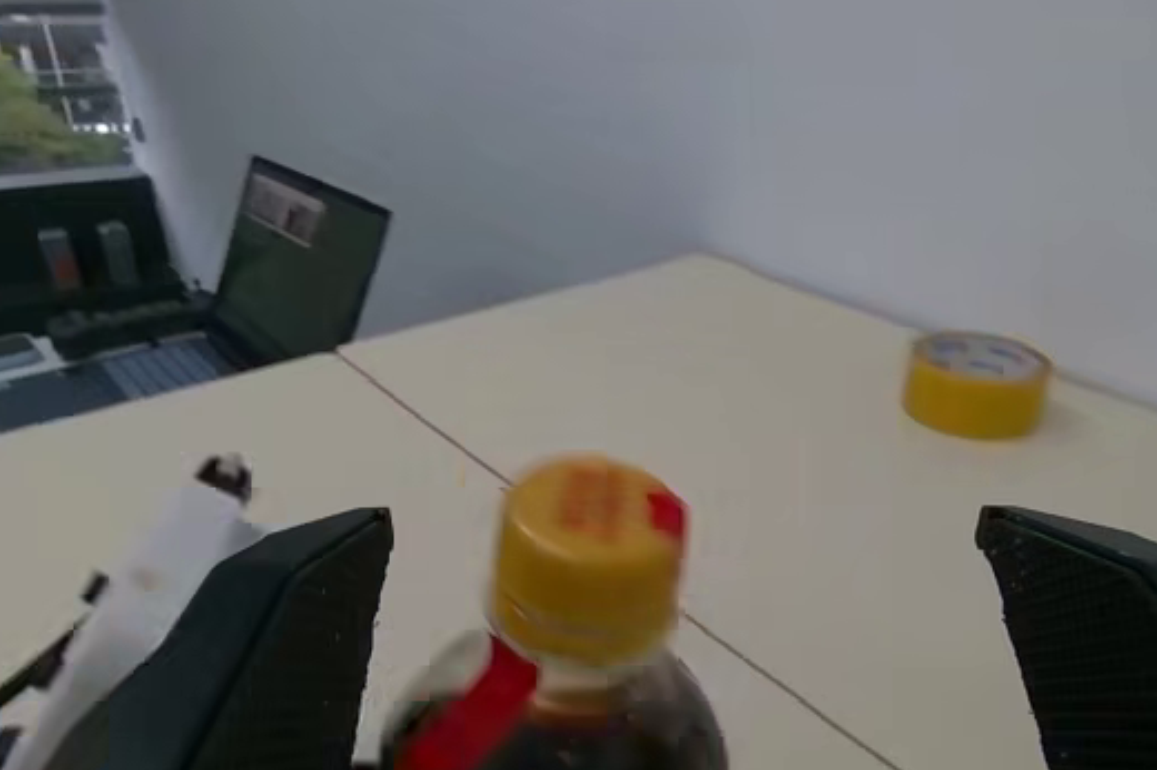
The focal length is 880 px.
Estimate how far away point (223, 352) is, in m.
0.887
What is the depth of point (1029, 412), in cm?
51.5
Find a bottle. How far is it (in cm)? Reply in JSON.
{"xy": [555, 751], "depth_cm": 12.3}
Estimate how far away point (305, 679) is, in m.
0.075
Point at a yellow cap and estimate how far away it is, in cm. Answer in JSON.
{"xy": [590, 530], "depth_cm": 11.1}
